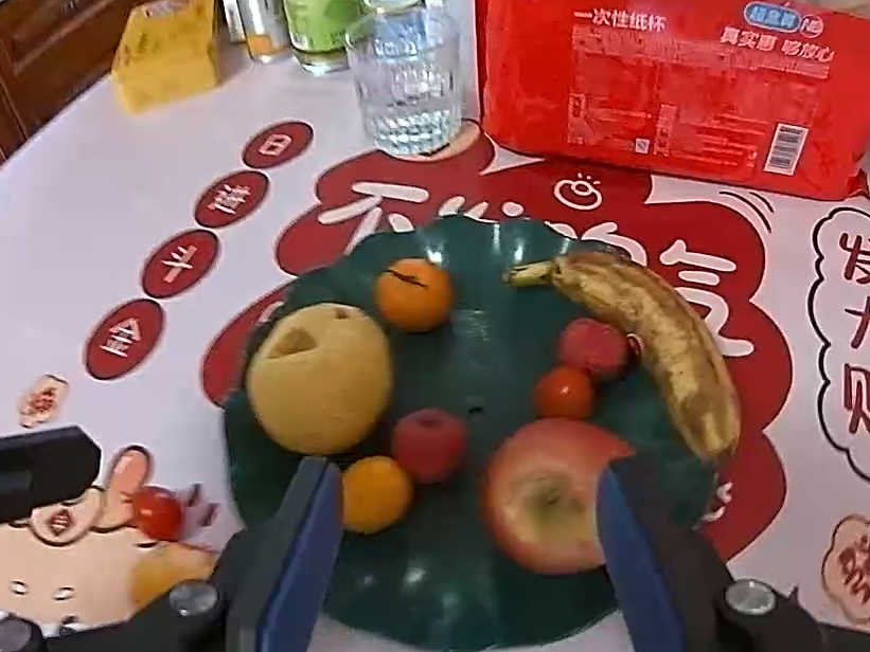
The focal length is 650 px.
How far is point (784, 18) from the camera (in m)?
0.325
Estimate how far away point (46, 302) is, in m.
0.393
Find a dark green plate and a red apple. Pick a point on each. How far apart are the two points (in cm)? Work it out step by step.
Dark green plate: pixel (433, 585), depth ≈ 26.3 cm
Red apple: pixel (539, 481), depth ≈ 24.1 cm
Gap in the image plane ≈ 6.9 cm
Depth gap = 26.3 − 24.1 = 2.2 cm
Total distance = √(gap in the image plane² + depth gap²) = √(6.9² + 2.2²) = 7.2 cm
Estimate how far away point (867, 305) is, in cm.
36.1
